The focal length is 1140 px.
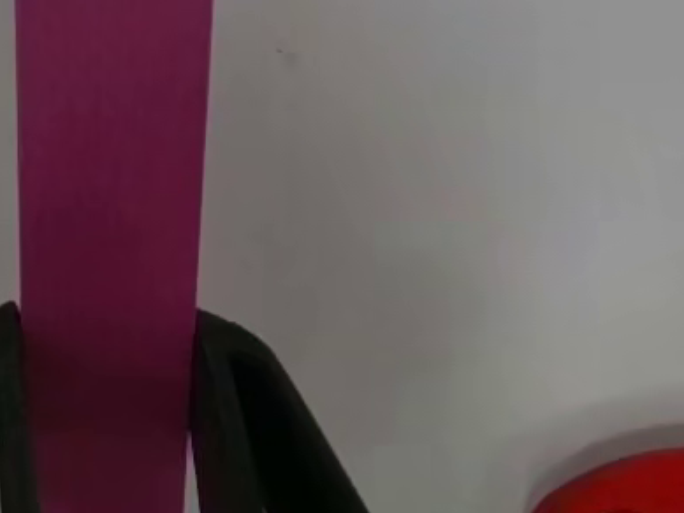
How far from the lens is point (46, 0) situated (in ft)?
0.344

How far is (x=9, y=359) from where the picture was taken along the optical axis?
11.3 centimetres

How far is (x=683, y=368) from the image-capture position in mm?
174

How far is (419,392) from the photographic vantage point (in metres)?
0.165

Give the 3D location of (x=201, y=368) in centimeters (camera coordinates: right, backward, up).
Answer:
(-1.5, -12.1, -1.2)

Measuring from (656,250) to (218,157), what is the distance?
6.2 cm

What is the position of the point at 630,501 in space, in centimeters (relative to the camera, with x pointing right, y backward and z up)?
(3.6, -16.1, -3.3)

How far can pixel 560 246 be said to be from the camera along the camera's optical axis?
17.2 centimetres

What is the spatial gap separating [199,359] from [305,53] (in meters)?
0.062

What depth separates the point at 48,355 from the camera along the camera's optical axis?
0.116m

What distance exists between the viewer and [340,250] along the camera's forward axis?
0.165 metres

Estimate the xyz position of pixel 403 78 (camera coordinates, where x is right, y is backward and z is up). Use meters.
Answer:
(0.007, -0.171, 0.025)

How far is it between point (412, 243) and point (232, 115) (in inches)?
1.21

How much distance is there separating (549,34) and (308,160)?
3.8 centimetres

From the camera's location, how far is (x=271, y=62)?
167 millimetres

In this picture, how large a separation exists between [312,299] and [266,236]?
11 millimetres

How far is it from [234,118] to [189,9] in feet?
0.182

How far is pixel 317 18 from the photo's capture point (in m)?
0.169
